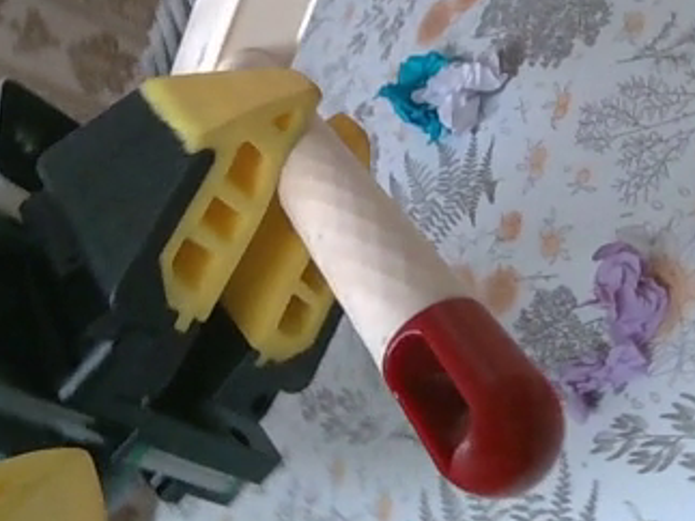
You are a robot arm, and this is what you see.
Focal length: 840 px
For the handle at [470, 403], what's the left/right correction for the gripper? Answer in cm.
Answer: 0.9 cm to the right.
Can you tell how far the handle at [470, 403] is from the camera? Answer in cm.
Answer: Roughly 13.8 cm.
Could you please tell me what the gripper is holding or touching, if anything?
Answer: A pale cylinder with a red end
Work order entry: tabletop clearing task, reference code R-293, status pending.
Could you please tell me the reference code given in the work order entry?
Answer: The reference code is R-293.
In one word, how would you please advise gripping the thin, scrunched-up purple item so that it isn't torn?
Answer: Gently
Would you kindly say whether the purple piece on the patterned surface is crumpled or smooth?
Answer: The purple piece is crumpled.
